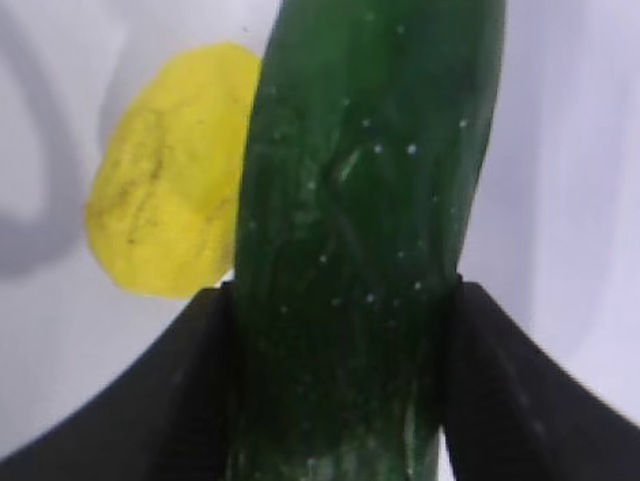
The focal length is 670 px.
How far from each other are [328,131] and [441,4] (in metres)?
0.025

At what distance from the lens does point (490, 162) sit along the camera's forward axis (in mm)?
189

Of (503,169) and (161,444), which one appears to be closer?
(161,444)

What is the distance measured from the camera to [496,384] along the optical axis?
8.6cm

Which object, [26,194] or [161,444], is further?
[26,194]

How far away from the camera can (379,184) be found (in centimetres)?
9.9

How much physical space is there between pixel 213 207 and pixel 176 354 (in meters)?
0.061

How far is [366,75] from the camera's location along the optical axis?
0.096 meters

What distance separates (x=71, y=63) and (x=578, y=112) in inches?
5.67

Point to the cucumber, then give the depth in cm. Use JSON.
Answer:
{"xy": [366, 215], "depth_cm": 10.0}

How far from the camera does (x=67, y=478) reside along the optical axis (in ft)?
0.222

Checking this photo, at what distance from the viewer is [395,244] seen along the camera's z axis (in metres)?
0.102

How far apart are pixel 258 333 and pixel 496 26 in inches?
2.44

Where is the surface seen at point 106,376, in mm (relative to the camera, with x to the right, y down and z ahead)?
(-64, 41, 208)

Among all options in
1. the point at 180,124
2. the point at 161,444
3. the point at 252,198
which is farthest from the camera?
the point at 180,124

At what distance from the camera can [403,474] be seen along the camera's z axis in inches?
4.45

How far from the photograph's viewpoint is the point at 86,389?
0.686 ft

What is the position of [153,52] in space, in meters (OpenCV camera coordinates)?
(-0.047, -0.053, 0.186)
